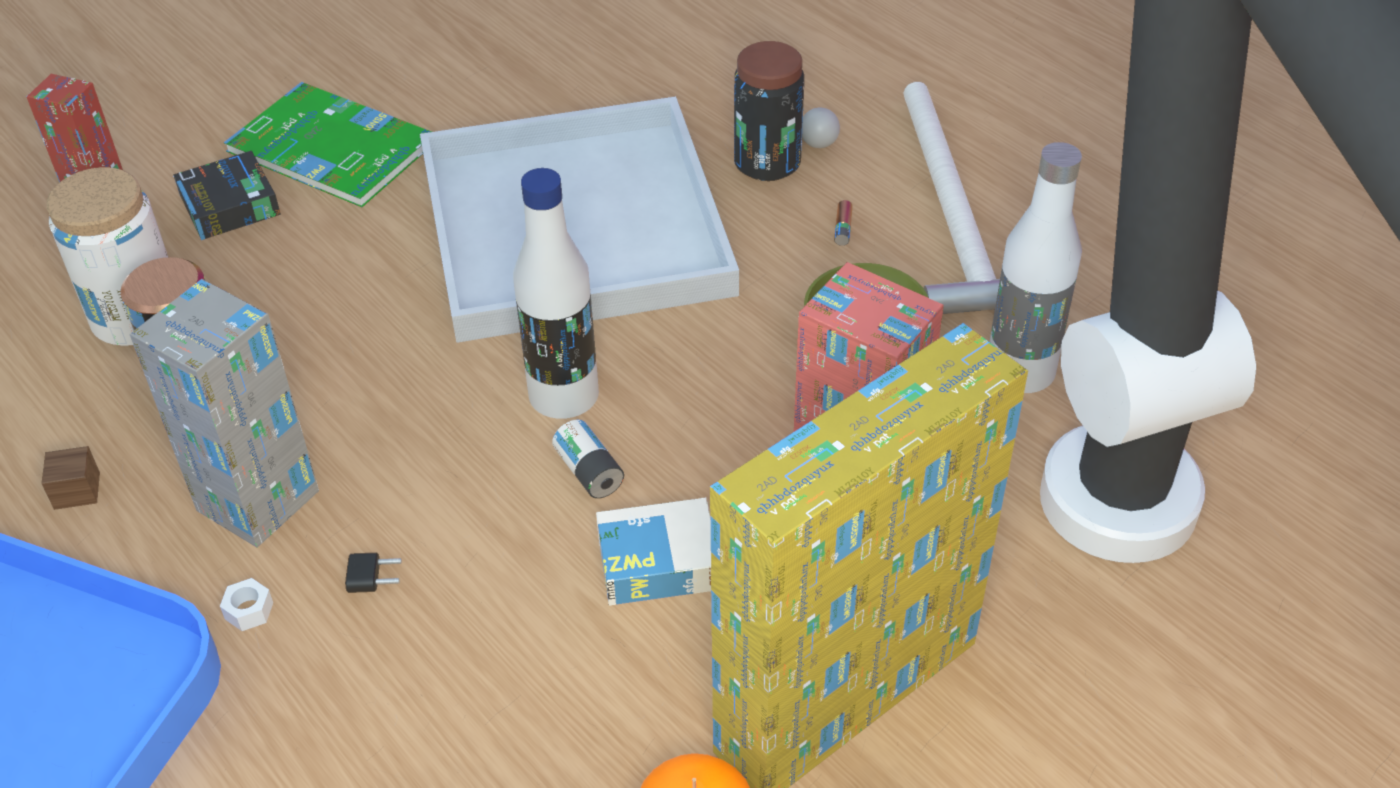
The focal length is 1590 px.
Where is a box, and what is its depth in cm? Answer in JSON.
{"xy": [857, 556], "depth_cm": 96.0}
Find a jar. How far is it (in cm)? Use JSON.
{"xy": [768, 110], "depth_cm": 148.5}
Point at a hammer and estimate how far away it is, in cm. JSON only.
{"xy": [954, 213], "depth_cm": 148.1}
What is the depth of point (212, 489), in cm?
122.6
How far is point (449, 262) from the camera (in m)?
1.430
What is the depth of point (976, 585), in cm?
111.4
